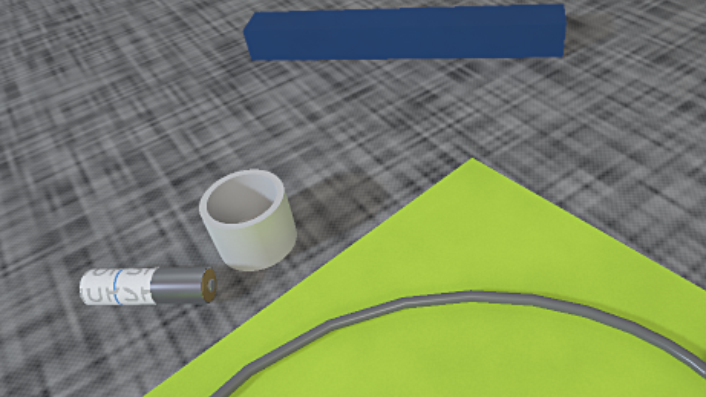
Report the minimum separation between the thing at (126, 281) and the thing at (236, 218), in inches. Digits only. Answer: 0.3
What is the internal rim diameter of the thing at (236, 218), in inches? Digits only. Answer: 1.1
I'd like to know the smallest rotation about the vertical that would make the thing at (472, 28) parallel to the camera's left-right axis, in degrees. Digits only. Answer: 12
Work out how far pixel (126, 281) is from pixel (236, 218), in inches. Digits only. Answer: 2.0
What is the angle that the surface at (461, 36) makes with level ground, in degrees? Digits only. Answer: 90
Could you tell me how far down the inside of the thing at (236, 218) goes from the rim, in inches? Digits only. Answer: 0.9
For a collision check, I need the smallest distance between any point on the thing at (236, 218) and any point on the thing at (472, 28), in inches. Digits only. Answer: 5.1
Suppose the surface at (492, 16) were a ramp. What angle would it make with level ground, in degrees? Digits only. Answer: 0
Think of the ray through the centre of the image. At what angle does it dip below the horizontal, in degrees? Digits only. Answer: 43
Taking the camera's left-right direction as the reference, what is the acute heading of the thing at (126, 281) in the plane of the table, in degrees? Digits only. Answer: 6
